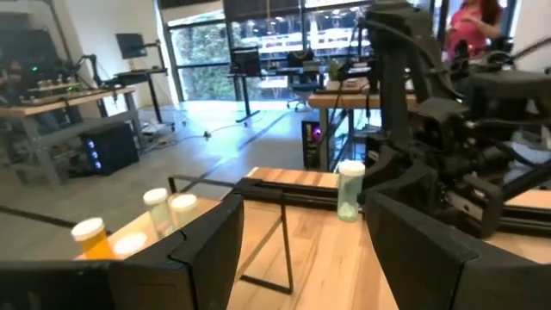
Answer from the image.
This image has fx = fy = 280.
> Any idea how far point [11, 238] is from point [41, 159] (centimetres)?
100.9cm
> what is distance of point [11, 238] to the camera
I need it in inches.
79.5in
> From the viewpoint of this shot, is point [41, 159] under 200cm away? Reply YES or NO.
NO
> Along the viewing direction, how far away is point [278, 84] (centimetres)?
450.7cm
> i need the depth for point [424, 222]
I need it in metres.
0.077m
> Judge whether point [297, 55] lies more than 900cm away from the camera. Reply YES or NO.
NO
